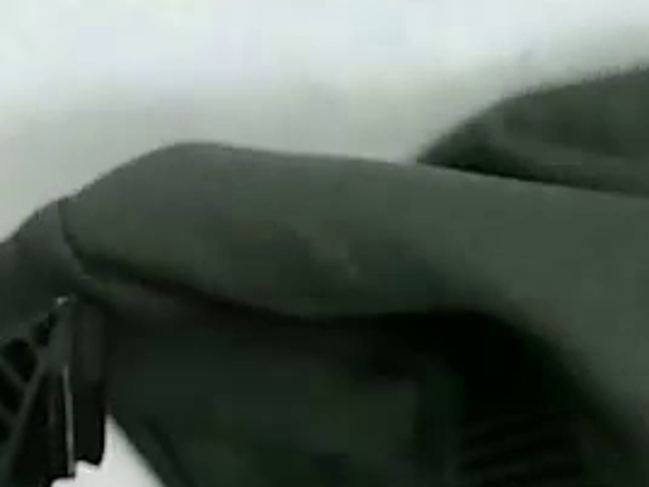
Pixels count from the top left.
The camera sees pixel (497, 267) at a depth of 12.2 centimeters.
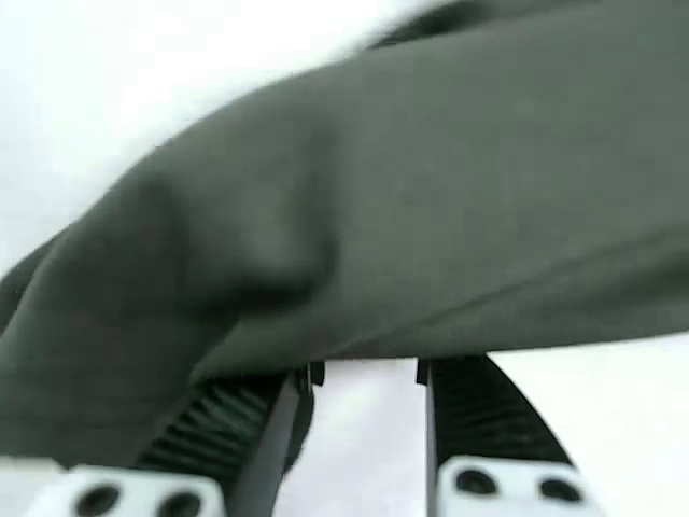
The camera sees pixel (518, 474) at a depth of 7.6 centimeters.
